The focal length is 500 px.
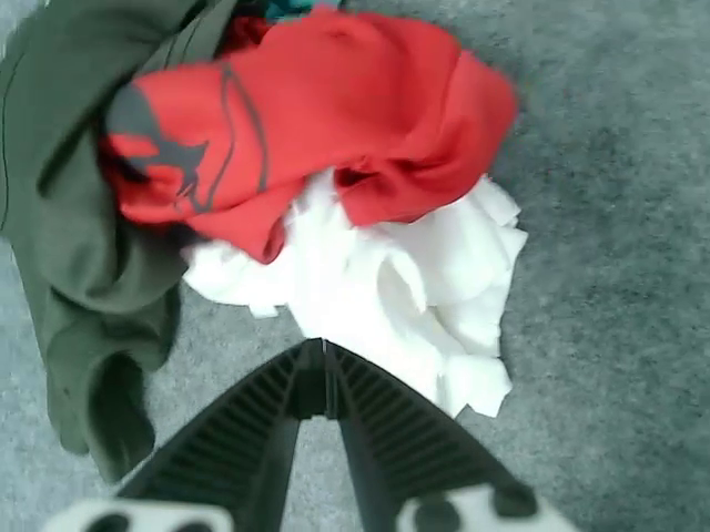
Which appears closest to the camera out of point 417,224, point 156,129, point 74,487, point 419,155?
point 419,155

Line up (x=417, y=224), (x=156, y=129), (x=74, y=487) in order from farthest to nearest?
(x=74, y=487)
(x=417, y=224)
(x=156, y=129)

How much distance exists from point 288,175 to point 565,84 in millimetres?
178

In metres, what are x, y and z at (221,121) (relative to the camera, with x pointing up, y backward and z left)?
(0.055, -0.188, 0.050)

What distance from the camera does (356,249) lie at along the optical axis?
19.5 cm

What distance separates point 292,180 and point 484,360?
0.14 meters

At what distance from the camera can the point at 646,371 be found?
0.863 feet

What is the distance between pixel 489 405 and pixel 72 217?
0.714 ft

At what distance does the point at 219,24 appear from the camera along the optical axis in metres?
0.21

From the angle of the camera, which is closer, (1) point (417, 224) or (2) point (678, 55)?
(1) point (417, 224)

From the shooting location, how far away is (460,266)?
25.1 cm

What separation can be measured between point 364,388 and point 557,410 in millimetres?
199

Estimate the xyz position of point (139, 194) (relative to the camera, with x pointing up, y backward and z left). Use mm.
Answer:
(33, -224, 96)

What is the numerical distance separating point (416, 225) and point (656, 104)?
0.493ft

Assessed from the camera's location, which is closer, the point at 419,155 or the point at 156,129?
the point at 419,155

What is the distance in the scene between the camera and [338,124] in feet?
0.58

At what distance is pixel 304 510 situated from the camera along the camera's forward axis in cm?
29.1

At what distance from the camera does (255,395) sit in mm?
106

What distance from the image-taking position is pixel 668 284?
0.859 ft

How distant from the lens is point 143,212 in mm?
214

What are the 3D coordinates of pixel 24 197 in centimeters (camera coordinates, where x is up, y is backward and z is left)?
(3.0, -21.4, 14.0)

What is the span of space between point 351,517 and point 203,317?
0.475 feet

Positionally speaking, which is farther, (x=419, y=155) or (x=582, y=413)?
(x=582, y=413)
